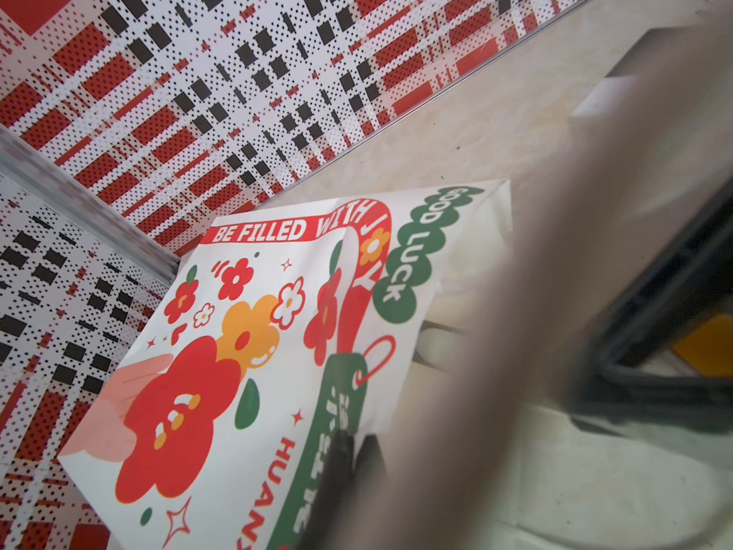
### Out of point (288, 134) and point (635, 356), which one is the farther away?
Point (288, 134)

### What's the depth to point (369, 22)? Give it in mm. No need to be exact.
438 mm

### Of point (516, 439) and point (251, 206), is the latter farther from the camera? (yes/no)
Yes

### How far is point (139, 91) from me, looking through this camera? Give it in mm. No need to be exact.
406 mm

